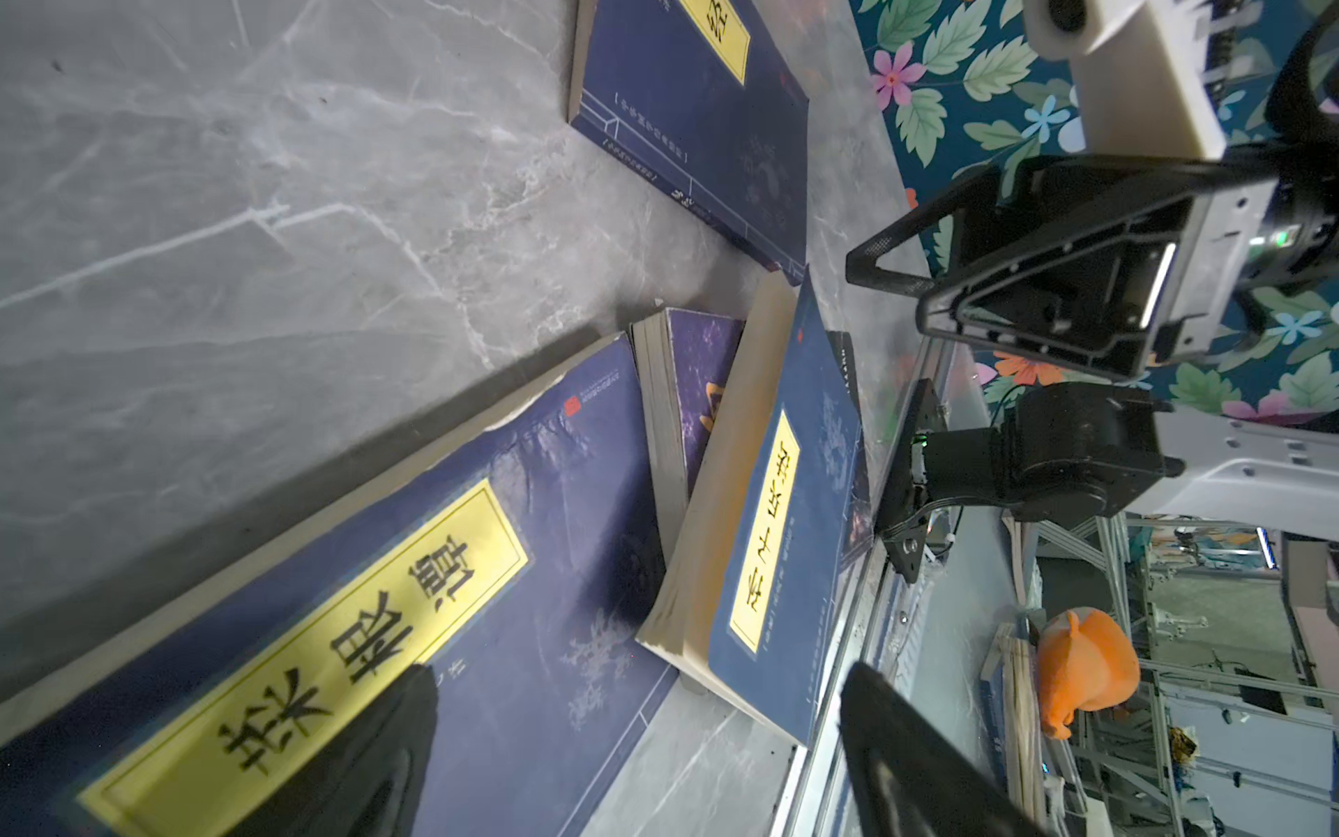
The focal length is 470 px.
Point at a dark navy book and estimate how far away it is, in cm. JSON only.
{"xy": [769, 629], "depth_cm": 19.2}
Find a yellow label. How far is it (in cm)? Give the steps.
Position in the image: (774, 501)
Opposite edges: (742, 641), (790, 426)
Size in the image = sqrt((790 - 742)**2 + (641 - 426)**2) = 220 px
Actual size ~ 9.0 cm
Distance from the camera = focal length * actual size / size in the image = 470 * 9.0 / 220 = 19.2 cm
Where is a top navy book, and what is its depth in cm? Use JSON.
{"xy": [690, 100], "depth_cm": 24.2}
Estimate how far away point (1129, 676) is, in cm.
60.1
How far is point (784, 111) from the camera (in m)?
0.310
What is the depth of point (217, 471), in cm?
11.2
